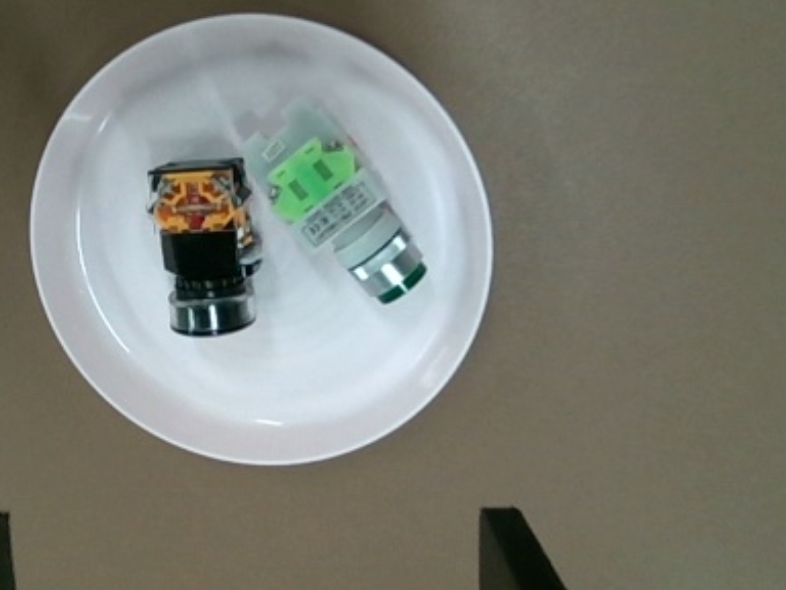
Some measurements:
I'm about to grab the white plate. How wide is it?
Roughly 184 mm.
What's the distance from my viewpoint to the white plate?
It's roughly 335 mm from the lens.
